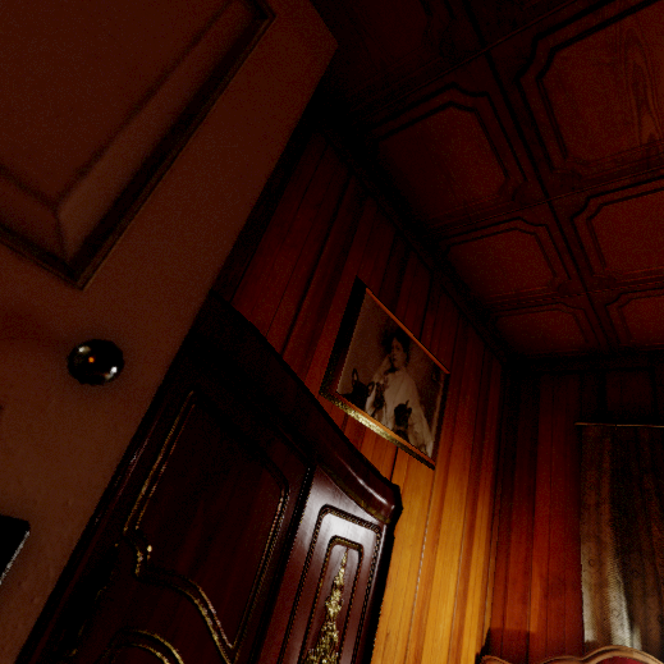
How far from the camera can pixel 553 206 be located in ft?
6.89

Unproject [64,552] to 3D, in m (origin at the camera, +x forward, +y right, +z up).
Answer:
(0.47, -0.30, -0.24)

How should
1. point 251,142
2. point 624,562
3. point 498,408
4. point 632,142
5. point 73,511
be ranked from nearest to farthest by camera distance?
point 73,511, point 251,142, point 632,142, point 624,562, point 498,408

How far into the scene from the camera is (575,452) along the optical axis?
2913mm

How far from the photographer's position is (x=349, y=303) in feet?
6.52

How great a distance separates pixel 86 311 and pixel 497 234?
7.64ft

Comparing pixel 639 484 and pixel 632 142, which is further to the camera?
pixel 639 484

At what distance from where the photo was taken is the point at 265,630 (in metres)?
0.84

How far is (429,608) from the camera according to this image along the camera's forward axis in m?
2.21

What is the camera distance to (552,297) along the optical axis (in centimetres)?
271

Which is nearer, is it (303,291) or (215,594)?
(215,594)

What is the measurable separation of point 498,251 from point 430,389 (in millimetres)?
950

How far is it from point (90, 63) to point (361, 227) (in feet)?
5.49

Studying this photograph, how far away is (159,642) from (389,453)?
5.01ft

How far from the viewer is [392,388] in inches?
85.1

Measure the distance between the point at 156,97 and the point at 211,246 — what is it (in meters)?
0.23

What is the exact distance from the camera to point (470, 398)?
288 centimetres

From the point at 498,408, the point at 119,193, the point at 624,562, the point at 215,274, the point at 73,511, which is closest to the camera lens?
the point at 73,511

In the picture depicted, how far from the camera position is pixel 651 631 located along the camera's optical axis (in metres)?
2.18

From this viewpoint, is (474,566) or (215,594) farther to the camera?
(474,566)

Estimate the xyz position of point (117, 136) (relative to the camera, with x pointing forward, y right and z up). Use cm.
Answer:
(56, -29, 27)

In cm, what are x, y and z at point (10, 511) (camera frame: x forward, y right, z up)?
(44, -33, -19)

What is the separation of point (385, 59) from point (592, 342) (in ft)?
8.13
